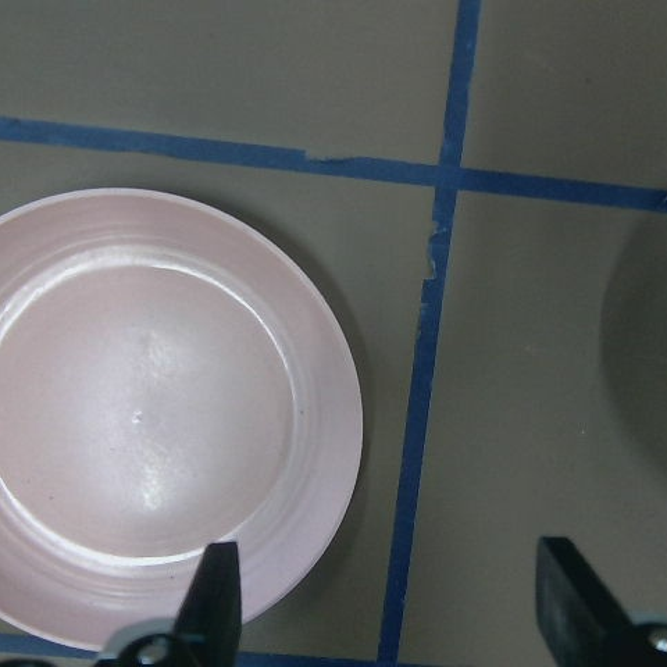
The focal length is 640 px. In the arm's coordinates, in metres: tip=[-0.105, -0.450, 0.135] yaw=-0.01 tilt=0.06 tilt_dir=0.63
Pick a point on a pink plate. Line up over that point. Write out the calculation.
Pink plate: pixel (124, 389)
Going straight down, the gripper lands at: (352, 440)
Gap right in the picture ≈ -0.103 m
Gap up in the picture ≈ 0.025 m
Picture right, in the arm's axes = (cos(yaw), sin(yaw)) = (cos(-0.01), sin(-0.01)) = (1.000, -0.010)
Picture up, in the arm's axes = (-sin(yaw), cos(yaw)) = (0.010, 1.000)
Move = gap right * picture right + gap up * picture up = -0.103 * (1.000, -0.010) + 0.025 * (0.010, 1.000) = (-0.103, 0.026) m
New position = tip + move = (-0.105, -0.450) + (-0.103, 0.026) = (-0.208, -0.424) m
Length of the move = sqrt((-0.103)^2 + 0.026^2) = 0.106 m
Lined up before the move (within 0.02 m)? 0.106 >= 0.02, so no
